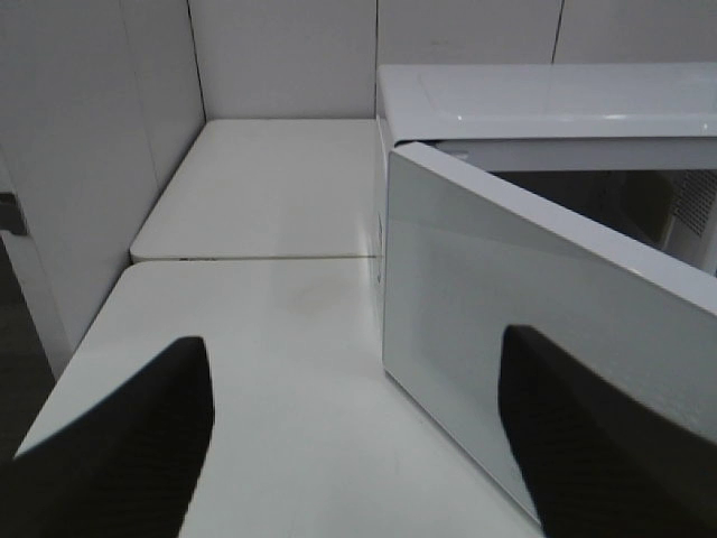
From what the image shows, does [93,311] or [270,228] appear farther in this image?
[270,228]

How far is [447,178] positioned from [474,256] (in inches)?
2.47

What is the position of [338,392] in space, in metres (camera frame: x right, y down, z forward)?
(-0.019, 0.158, 0.589)

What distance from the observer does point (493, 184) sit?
404 mm

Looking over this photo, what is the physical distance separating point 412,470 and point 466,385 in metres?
0.096

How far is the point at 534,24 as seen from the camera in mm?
1172

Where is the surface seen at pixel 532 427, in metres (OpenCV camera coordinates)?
(0.033, 0.034, 0.104)

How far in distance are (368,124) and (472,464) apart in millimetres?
988

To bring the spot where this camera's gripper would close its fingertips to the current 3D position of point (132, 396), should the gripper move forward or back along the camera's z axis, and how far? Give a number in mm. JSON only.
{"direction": "back", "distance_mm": 29}

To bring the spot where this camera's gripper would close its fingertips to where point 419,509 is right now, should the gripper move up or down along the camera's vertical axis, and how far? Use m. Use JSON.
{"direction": "down", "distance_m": 0.192}

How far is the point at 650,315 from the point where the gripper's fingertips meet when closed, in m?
0.250

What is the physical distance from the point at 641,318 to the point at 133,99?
2.689 ft

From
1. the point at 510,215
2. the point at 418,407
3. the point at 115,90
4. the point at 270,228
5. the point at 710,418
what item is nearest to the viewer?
the point at 710,418

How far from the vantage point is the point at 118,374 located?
624 mm

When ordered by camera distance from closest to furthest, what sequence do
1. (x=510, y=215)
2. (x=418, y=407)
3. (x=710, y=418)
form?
1. (x=710, y=418)
2. (x=510, y=215)
3. (x=418, y=407)

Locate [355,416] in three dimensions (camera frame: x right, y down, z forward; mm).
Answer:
(-1, 174, 561)

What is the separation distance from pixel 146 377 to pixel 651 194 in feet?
1.781

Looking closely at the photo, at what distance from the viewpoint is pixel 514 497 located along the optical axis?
473 millimetres

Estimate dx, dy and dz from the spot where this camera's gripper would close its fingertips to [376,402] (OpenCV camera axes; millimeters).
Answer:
(21, 133, 454)

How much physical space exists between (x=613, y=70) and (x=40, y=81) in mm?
633

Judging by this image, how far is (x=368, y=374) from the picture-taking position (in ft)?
2.008

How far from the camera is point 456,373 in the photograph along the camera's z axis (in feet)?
1.608

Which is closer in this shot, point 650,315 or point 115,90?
point 650,315

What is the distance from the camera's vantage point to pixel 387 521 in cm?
46.1

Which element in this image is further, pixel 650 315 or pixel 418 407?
pixel 418 407

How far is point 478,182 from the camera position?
0.407 metres

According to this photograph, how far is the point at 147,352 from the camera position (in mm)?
655
